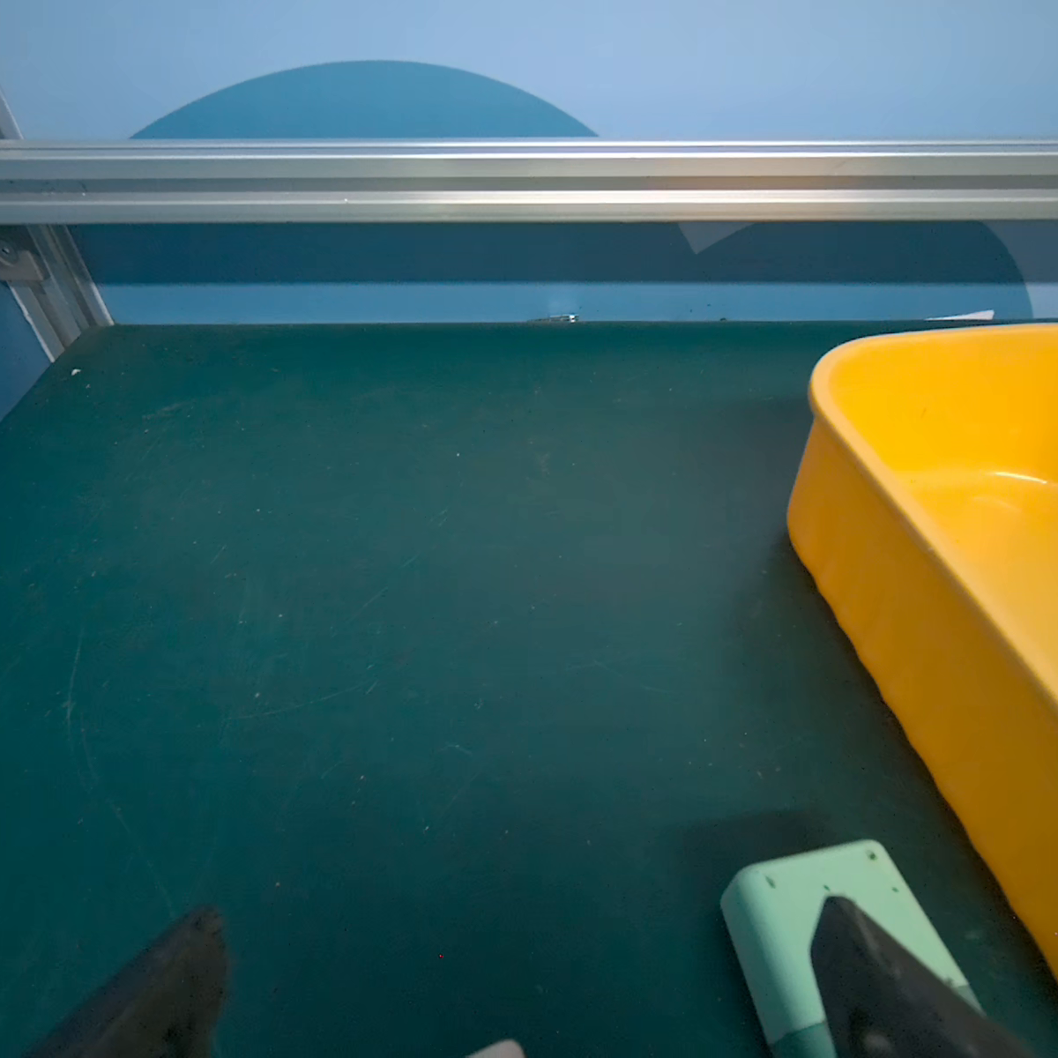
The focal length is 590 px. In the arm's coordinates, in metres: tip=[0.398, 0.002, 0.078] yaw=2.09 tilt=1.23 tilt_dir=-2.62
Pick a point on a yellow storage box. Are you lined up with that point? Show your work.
Yellow storage box: pixel (874, 586)
Spot straight below the gripper: (519, 992)
Gap right in the picture ≈ 0.118 m
Gap up in the picture ≈ 0.102 m
Picture right, in the arm's axes = (cos(yaw), sin(yaw)) = (cos(2.09), sin(2.09)) = (-0.496, 0.868)
Picture up, in the arm's axes = (-sin(yaw), cos(yaw)) = (-0.868, -0.496)
Move = gap right × picture right + gap up × picture up = 0.118 × (-0.496, 0.868) + 0.102 × (-0.868, -0.496) = (-0.147, 0.052) m
New position = tip + move = (0.398, 0.002) + (-0.147, 0.052) = (0.251, 0.054) m
Distance to move = √((-0.147)² + 0.052²) = 0.156 m
Lined up (within 0.02 m)? 0.156 ≥ 0.02, so no
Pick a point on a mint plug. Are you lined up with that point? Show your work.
Mint plug: pixel (780, 906)
Spot straight below the gripper: (519, 992)
Gap right in the picture ≈ 0.063 m
Gap up in the picture ≈ 0.013 m
Picture right, in the arm's axes = (cos(yaw), sin(yaw)) = (cos(2.09), sin(2.09)) = (-0.496, 0.868)
Picture up, in the arm's axes = (-sin(yaw), cos(yaw)) = (-0.868, -0.496)
Move = gap right × picture right + gap up × picture up = 0.063 × (-0.496, 0.868) + 0.013 × (-0.868, -0.496) = (-0.043, 0.048) m
New position = tip + move = (0.398, 0.002) + (-0.043, 0.048) = (0.355, 0.050) m
Distance to move = √((-0.043)² + 0.048²) = 0.064 m
Lined up (within 0.02 m)? 0.064 ≥ 0.02, so no
